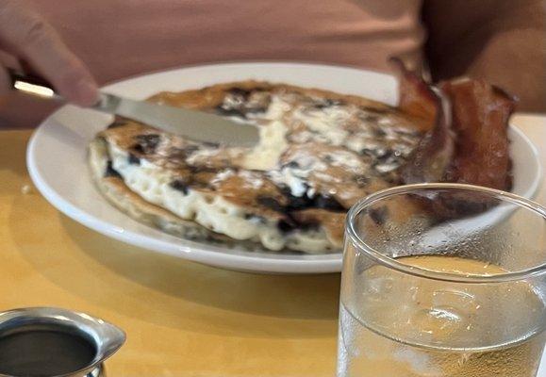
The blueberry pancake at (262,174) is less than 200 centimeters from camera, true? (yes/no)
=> Yes
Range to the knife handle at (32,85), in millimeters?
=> 718 millimeters
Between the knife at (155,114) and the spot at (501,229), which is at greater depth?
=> The knife at (155,114)
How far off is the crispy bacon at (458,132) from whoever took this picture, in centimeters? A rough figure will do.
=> 69 centimeters
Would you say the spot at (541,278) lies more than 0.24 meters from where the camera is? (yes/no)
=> Yes
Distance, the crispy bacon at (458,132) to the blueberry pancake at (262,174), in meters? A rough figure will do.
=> 0.11 meters
